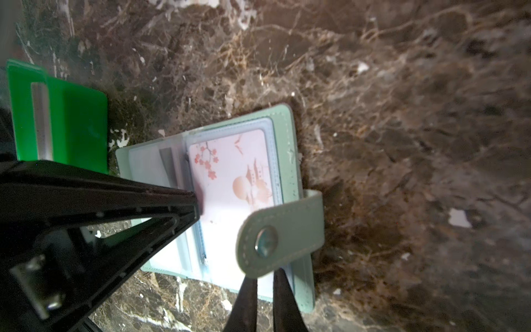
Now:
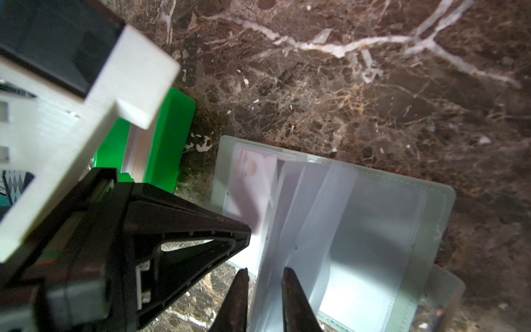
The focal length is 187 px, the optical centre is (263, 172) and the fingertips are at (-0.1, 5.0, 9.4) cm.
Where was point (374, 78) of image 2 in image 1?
[250, 22]
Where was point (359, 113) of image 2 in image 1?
[243, 67]
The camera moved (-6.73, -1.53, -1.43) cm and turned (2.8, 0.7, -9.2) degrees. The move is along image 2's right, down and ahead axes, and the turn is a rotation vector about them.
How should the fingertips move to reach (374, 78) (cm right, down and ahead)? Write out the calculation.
Match in image 1: (250, 22)
Lens distortion: small
With the camera's turn undone = (250, 22) rotated by (-2.8, -0.7, 9.2) degrees = (271, 36)
Shift in x = 271 - 374 = -103 px
Pixels from centre = 271 - 263 = 8 px
Depth = (focal length · move right - pixels from centre · move ahead) / shift = (187 · (-6.73) - 8 · (-1.43)) / (-103) = (-1258.51 - (-11.44)) / (-103) = -1247.07 / (-103) = 12.1 cm
Right of the camera ≈ 7.2 cm
Down from the camera ≈ -5.7 cm
From the fingertips = (right, down, depth) - fingertips = (7.2, -5.7, 12.1) - (-0.1, 5.0, 9.4) = (7.3, -10.7, 2.7) cm
Is that point where the fingertips would close? no
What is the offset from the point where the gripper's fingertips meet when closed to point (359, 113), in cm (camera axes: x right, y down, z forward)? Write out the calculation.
Match in image 1: (243, 67)
Lens distortion: small
With the camera's turn undone = (243, 67) rotated by (-2.8, -0.7, 9.2) degrees = (257, 77)
Shift in x = 257 - 359 = -102 px
Pixels from centre = 257 - 263 = -6 px
Depth = (focal length · move right - pixels from centre · move ahead) / shift = (187 · (-6.73) - (-6) · (-1.43)) / (-102) = (-1258.51 - 8.58) / (-102) = -1267.09 / (-102) = 12.4 cm
Right of the camera ≈ 6.3 cm
Down from the camera ≈ -3.7 cm
From the fingertips = (right, down, depth) - fingertips = (6.3, -3.7, 12.4) - (-0.1, 5.0, 9.4) = (6.4, -8.7, 3.0) cm
Is that point where the fingertips would close? no
